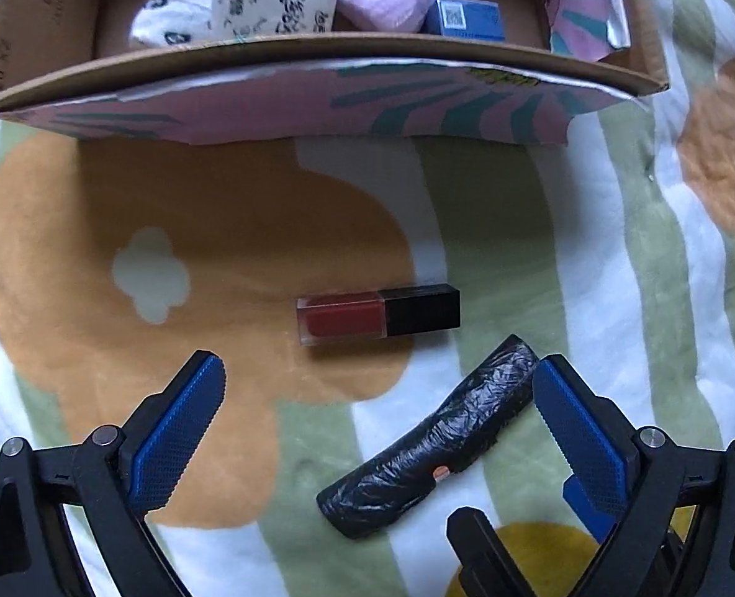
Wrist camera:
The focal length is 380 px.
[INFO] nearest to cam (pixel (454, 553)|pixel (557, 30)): Pixel (557, 30)
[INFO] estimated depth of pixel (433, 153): 20.5cm
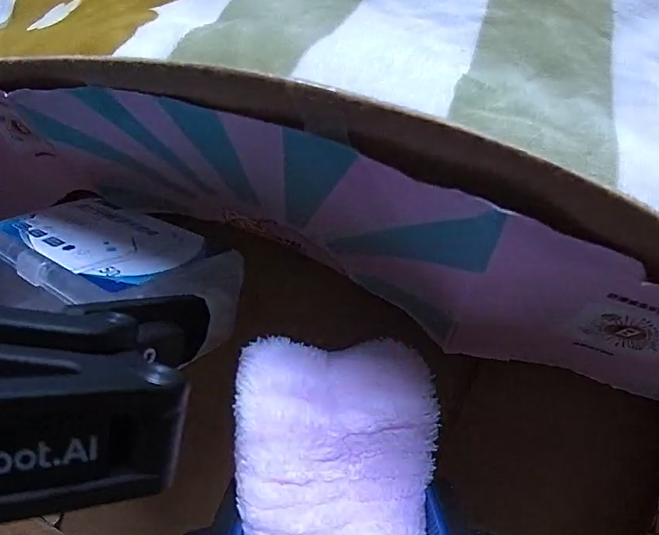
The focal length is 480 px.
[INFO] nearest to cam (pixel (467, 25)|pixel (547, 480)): Pixel (547, 480)
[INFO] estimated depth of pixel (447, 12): 22.6cm
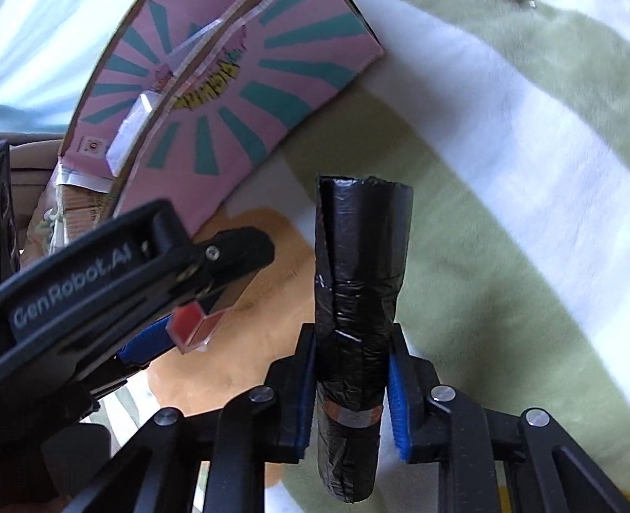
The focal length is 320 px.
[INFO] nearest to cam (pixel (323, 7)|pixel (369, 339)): Pixel (369, 339)
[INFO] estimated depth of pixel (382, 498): 13.5cm
